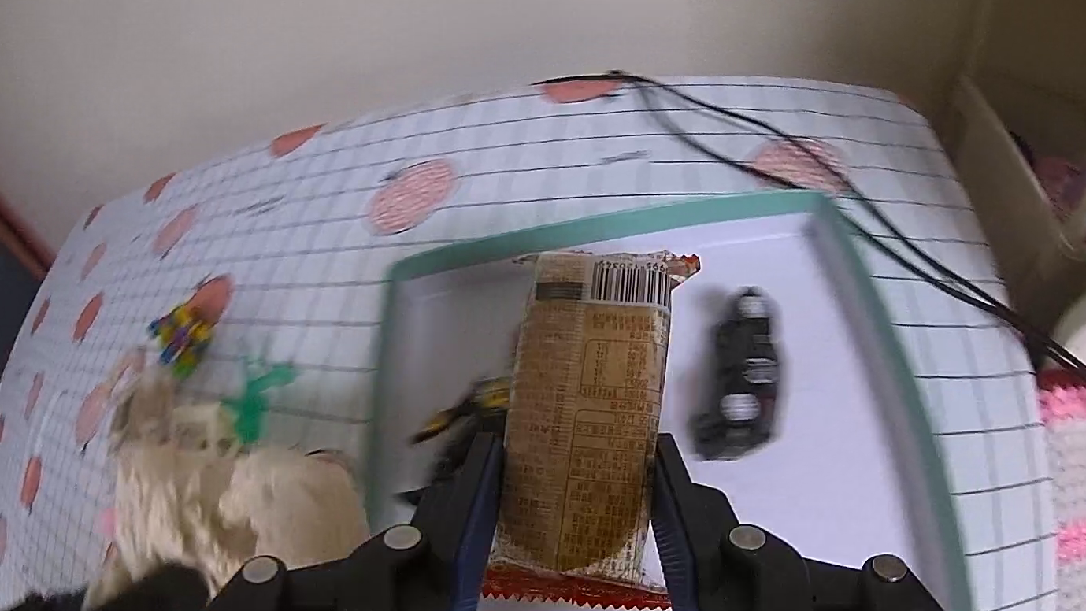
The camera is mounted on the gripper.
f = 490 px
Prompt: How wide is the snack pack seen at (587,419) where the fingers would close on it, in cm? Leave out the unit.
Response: 3.6

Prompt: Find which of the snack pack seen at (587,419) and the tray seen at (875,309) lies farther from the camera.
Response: tray

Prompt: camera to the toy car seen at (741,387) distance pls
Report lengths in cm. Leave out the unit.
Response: 17.3

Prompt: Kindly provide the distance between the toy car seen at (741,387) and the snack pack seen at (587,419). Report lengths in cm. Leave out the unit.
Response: 8.7

